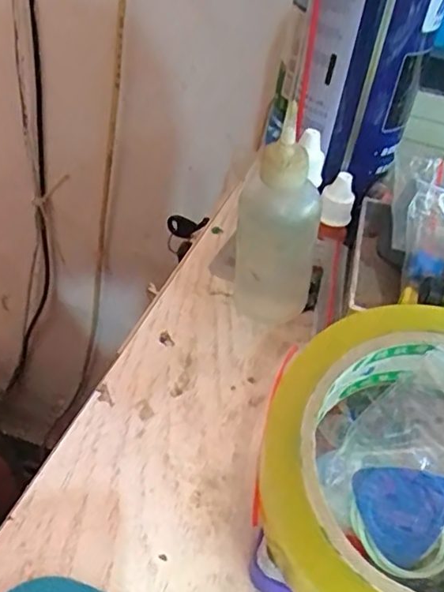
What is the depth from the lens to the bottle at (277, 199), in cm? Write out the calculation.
Opposite edges: (290, 100), (275, 324)
True size parallel to the image plane ≈ 9.9 cm
Apparent size = sqrt((290 - 275)^2 + (324 - 100)^2) = 225 px
Focal length ≈ 610 px
Depth = focal length * true size / apparent size = 610 * 9.9 / 225 = 26.8 cm
